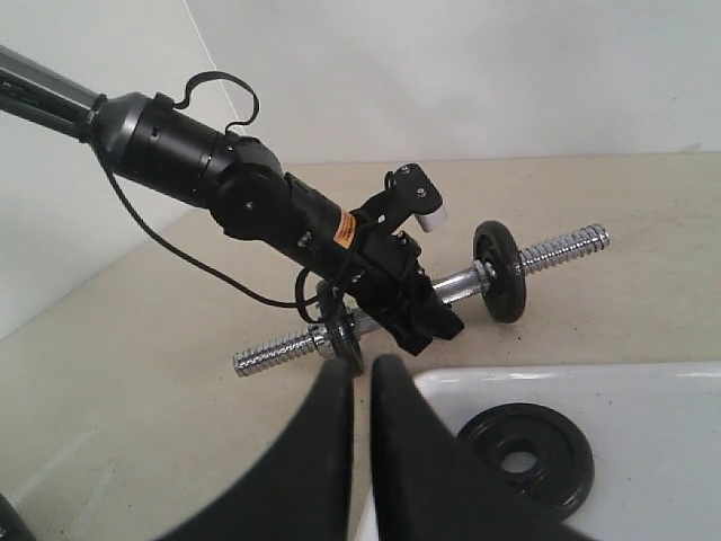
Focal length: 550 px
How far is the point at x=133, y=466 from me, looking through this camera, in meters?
Close to 0.516 m.
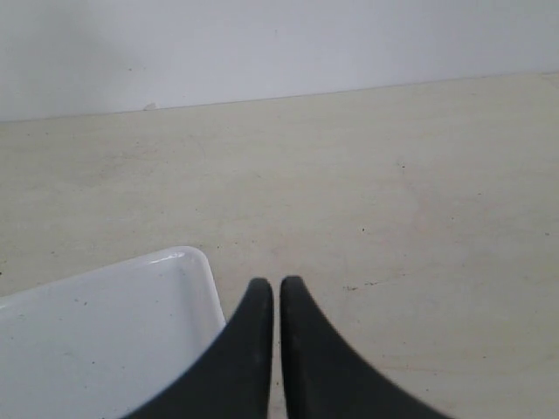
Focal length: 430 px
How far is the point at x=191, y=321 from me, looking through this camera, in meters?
Close to 0.341 m.
